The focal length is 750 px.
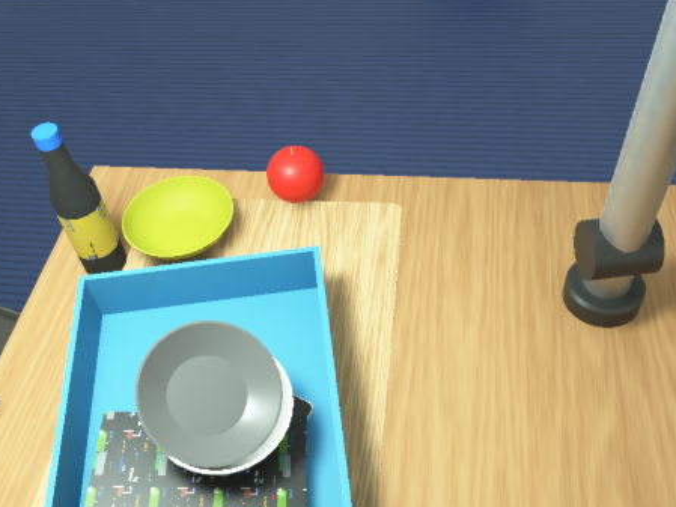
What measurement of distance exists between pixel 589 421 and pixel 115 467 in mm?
514

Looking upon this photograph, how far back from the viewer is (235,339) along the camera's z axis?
80.2 cm

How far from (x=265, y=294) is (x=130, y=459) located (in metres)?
0.28

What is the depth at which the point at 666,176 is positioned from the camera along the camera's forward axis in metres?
0.74

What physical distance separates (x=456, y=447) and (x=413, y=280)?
0.24 m

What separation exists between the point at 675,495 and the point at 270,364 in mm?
437

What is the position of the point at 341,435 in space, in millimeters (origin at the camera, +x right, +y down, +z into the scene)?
(3, 184, 746)

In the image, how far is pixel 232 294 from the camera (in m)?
0.96

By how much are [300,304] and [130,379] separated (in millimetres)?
230

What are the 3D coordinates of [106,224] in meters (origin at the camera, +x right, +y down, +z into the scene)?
(-0.301, -0.037, 0.960)

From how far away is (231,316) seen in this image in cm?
94.7

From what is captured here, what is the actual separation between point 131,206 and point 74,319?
0.754ft

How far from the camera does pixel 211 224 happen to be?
3.467 ft

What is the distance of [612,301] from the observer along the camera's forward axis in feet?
2.91

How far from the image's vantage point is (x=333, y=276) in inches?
38.74

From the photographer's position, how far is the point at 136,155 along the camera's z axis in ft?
8.69

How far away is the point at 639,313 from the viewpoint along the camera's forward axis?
35.98 inches

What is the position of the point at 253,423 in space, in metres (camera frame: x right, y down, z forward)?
(-0.089, 0.180, 0.782)
